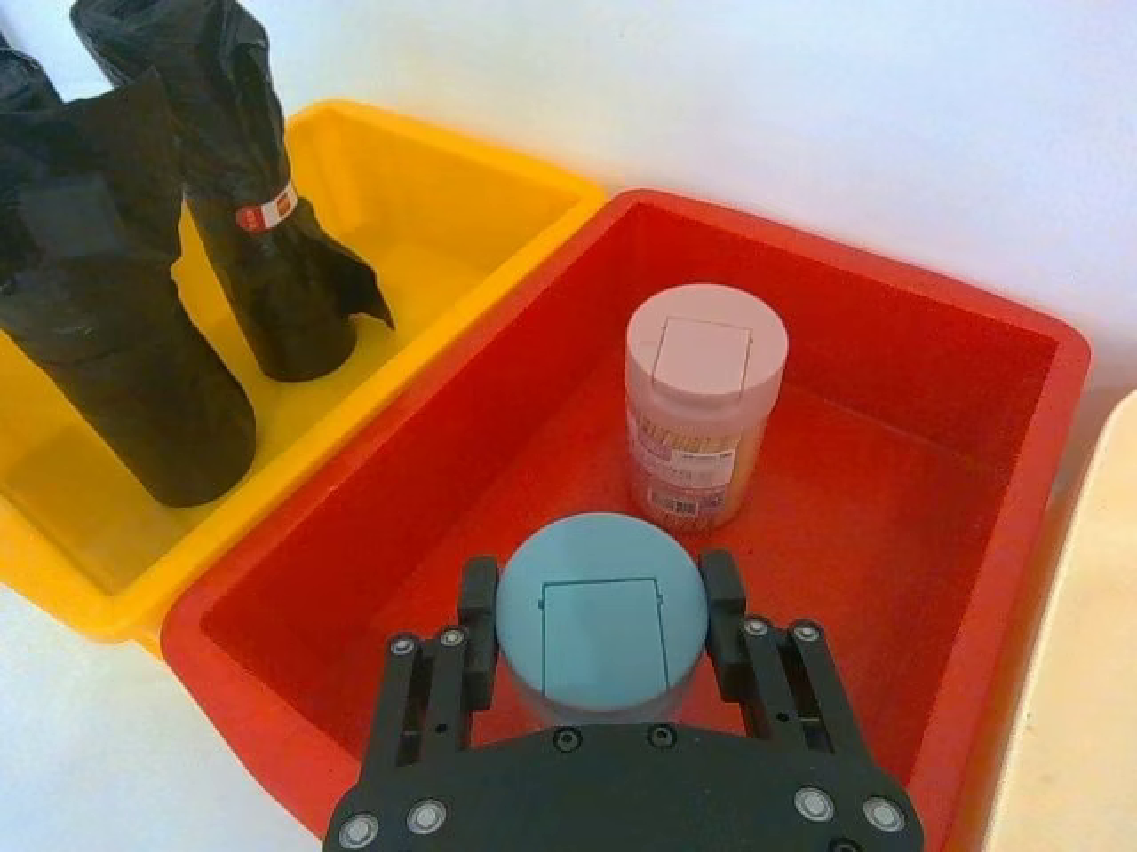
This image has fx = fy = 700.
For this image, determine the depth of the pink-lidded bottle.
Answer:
204 mm
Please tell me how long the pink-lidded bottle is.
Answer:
87 mm
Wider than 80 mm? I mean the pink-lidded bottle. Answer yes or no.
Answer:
no
